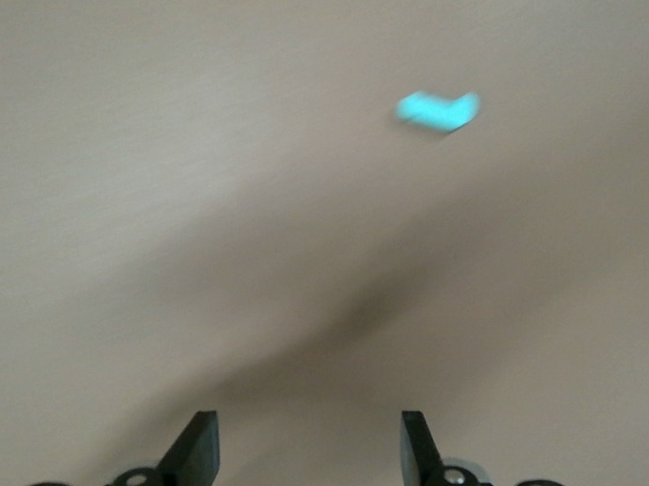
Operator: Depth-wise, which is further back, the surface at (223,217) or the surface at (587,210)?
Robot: The surface at (587,210)
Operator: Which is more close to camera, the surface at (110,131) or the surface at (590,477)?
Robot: The surface at (110,131)
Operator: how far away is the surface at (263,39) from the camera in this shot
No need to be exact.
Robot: 19 cm
